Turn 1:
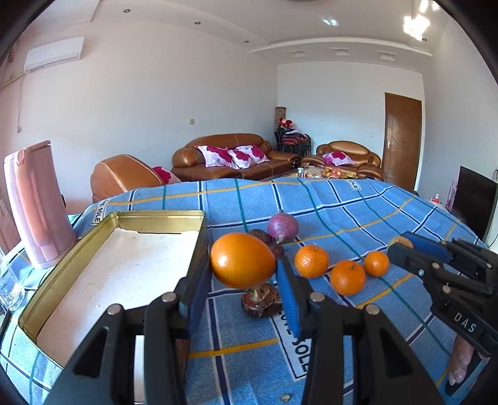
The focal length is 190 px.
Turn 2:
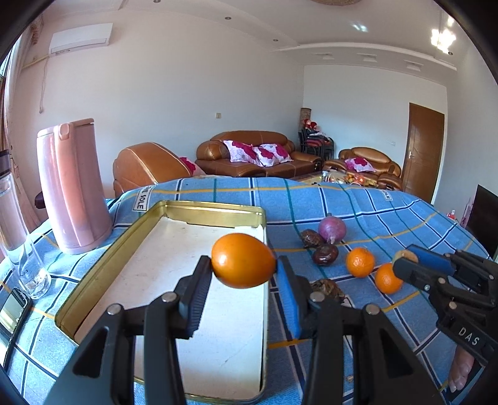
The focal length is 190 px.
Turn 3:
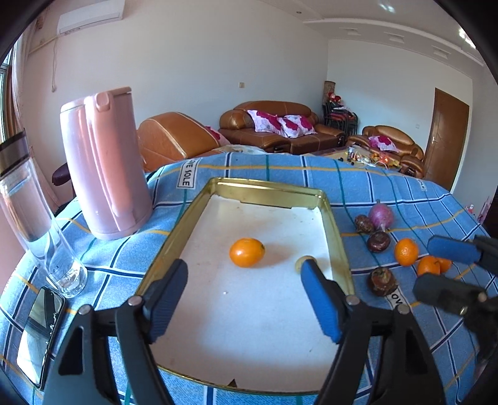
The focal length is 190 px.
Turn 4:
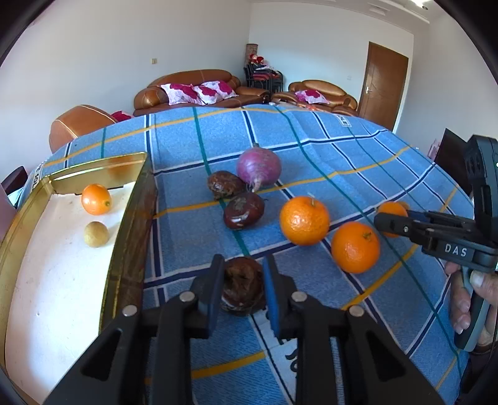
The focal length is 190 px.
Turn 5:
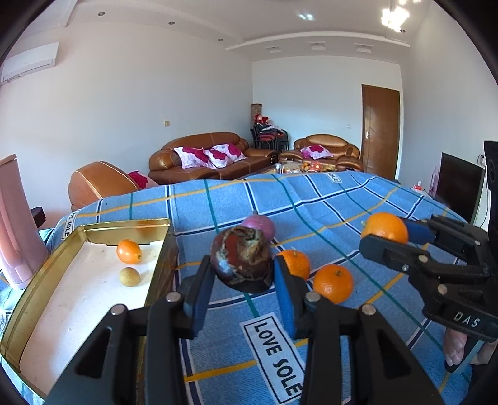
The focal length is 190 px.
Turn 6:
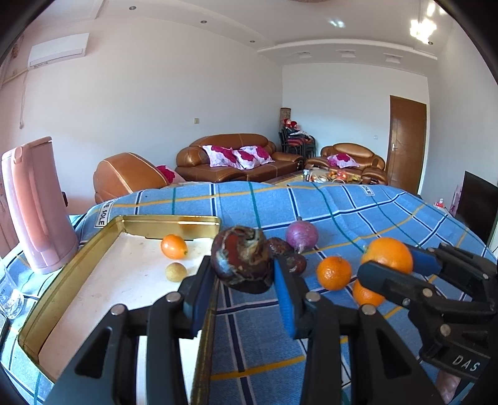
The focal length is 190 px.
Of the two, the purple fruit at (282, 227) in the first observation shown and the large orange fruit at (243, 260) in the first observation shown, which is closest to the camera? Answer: The large orange fruit
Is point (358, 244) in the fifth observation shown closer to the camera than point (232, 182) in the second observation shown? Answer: Yes
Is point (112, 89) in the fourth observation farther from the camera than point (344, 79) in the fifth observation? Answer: No
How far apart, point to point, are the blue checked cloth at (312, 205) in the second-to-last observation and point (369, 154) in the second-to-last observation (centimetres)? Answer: 410.6cm
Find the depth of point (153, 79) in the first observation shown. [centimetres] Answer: 188.7cm
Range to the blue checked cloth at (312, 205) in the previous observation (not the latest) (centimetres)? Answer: 37.3cm
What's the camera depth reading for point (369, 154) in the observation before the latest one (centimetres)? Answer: 331.1cm
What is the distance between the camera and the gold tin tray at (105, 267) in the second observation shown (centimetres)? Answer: 18.4cm
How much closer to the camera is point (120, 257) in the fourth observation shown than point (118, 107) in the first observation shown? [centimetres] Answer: 160.3cm
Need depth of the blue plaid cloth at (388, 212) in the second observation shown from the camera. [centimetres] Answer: 38.8cm
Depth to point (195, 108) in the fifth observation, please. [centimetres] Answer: 283.0cm
